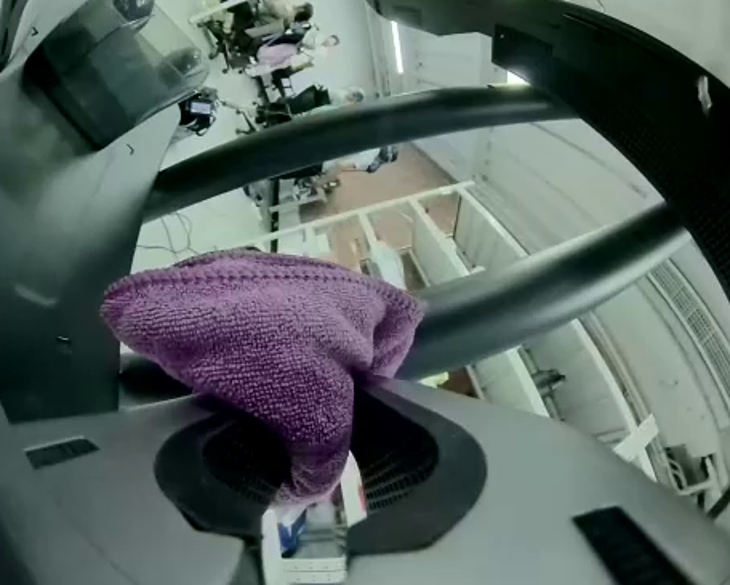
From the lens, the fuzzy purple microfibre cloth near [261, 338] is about 7cm away.
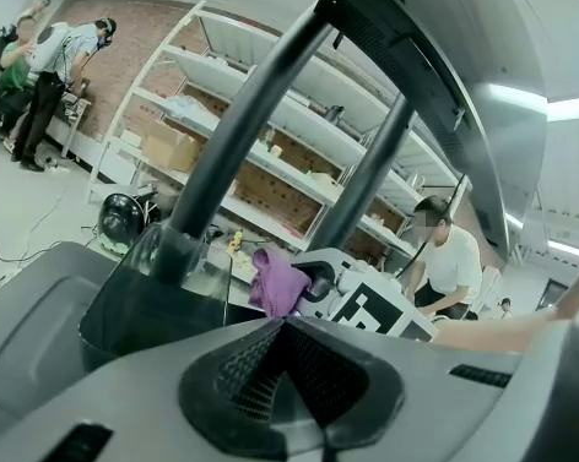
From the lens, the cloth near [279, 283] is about 22cm away.
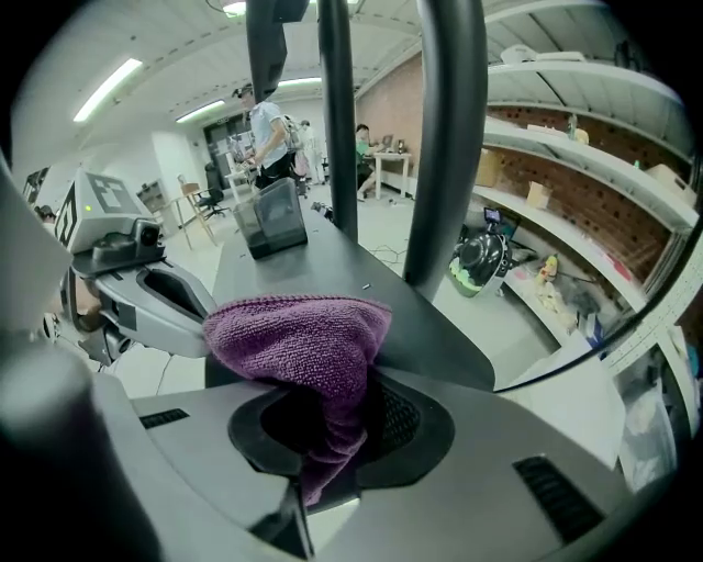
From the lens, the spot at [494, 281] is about 82cm away.
